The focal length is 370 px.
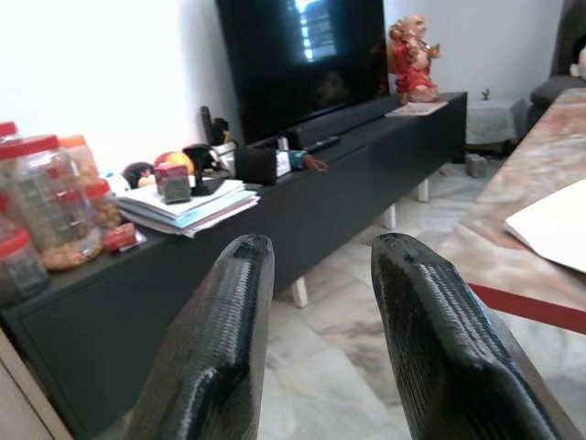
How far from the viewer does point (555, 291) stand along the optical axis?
0.246 metres

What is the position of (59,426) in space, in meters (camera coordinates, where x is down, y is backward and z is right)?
(0.326, -0.577, -0.363)

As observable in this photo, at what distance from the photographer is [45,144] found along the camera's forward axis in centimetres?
70.0

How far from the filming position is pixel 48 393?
677 mm

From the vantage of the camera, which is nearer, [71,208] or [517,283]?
[517,283]

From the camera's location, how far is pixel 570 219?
0.955 ft

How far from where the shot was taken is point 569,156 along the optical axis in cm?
46.3

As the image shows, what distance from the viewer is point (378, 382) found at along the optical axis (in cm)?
100.8

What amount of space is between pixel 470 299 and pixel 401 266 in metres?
0.015

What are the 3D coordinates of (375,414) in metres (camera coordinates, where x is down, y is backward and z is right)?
(0.493, -0.923, 0.205)

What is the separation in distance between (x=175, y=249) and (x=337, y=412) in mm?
578

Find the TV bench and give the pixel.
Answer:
(302,193)

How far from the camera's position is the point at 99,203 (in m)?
0.860

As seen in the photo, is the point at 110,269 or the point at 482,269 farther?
the point at 110,269

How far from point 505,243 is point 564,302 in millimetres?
77

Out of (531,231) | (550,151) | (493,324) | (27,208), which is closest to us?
(493,324)

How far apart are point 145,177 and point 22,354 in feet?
1.702

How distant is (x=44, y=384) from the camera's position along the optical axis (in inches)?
26.34
